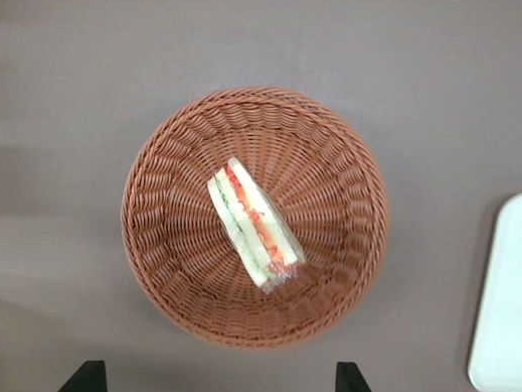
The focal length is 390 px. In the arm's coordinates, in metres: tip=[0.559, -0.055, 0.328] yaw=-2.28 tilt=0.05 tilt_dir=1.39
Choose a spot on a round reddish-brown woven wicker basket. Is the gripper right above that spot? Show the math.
Round reddish-brown woven wicker basket: at (316, 197)
Where the gripper would land: (249, 254)
Offset right in the picture: about 0.075 m
Offset up in the picture: about 0.045 m
Picture right, in the arm's axes = (cos(yaw), sin(yaw)) = (cos(-2.28), sin(-2.28)) = (-0.651, -0.759)
Picture up, in the arm's axes = (-sin(yaw), cos(yaw)) = (0.759, -0.651)
Move = offset right * picture right + offset up * picture up = 0.075 * (-0.651, -0.759) + 0.045 * (0.759, -0.651) = (-0.015, -0.086) m
New position = tip + move = (0.559, -0.055) + (-0.015, -0.086) = (0.544, -0.141) m
Length of the move = sqrt((-0.015)^2 + (-0.086)^2) = 0.087 m
Lined up (within 0.02 m)? 0.087 >= 0.02, so no
